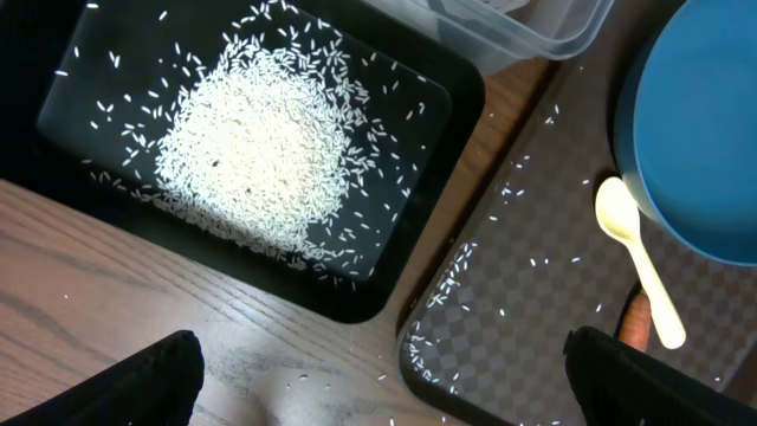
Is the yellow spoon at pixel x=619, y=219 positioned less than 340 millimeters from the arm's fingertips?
yes
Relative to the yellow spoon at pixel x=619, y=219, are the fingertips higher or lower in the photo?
lower
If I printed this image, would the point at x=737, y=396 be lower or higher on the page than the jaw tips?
lower
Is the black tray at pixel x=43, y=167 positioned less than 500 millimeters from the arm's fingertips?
yes
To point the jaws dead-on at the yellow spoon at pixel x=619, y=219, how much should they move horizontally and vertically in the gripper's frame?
183 millimeters to the right, then 61 millimeters down
